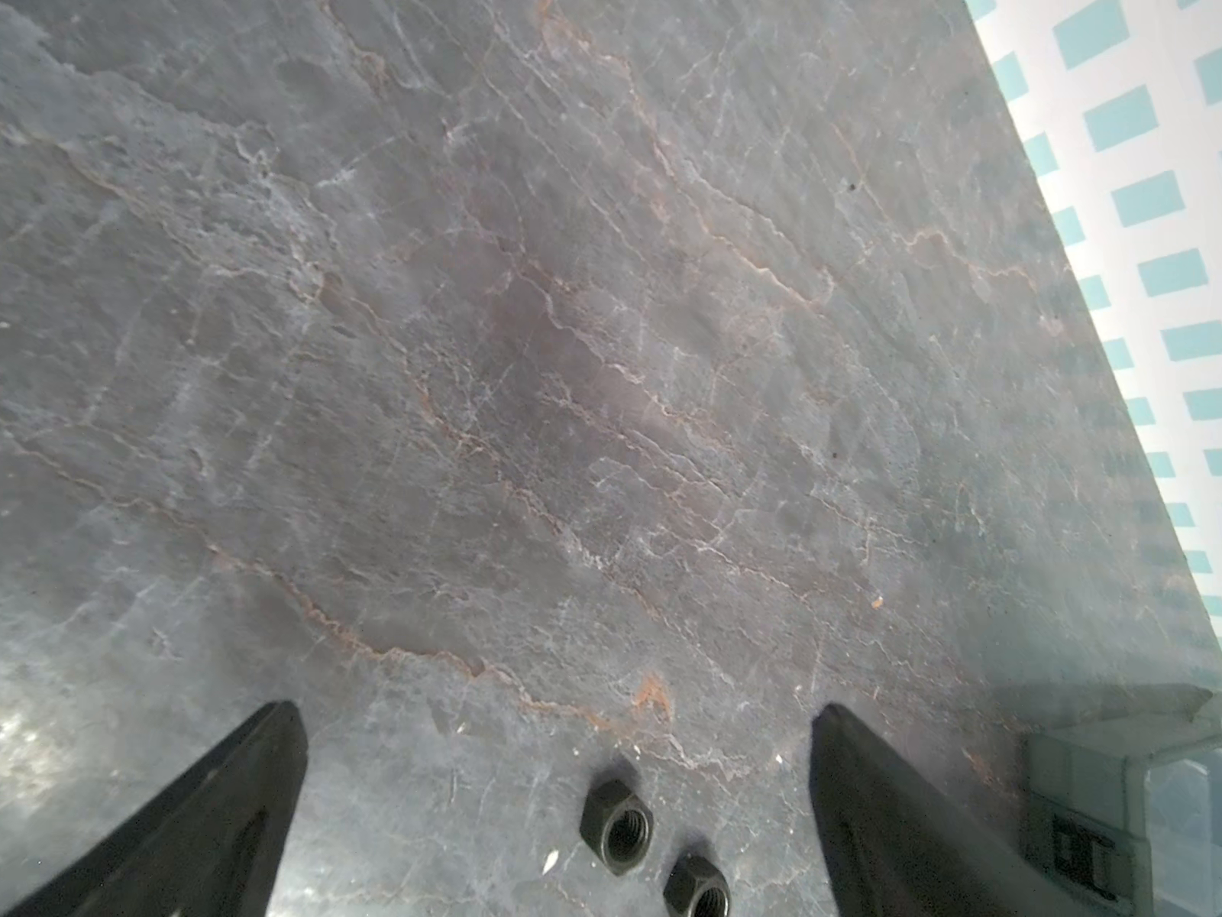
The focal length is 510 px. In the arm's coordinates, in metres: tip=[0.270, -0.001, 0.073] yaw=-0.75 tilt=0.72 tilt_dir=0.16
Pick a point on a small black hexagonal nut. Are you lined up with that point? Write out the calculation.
Small black hexagonal nut: at (614, 813)
Where the gripper would land if lowered vertically: (438, 642)
Gap right in the image: about 0.053 m
Gap up in the image: about -0.053 m
Image right, in the arm's axes = (cos(yaw), sin(yaw)) = (cos(-0.75), sin(-0.75)) = (0.732, -0.682)
Image up, in the arm's axes = (-sin(yaw), cos(yaw)) = (0.682, 0.732)
Move = gap right * image right + gap up * image up = 0.053 * (0.732, -0.682) + (-0.053) * (0.682, 0.732) = (0.003, -0.075) m
New position = tip + move = (0.270, -0.001) + (0.003, -0.075) = (0.273, -0.076) m
Length of the move = sqrt(0.003^2 + (-0.075)^2) = 0.075 m
Lined up (within 0.02 m)? 0.075 >= 0.02, so no
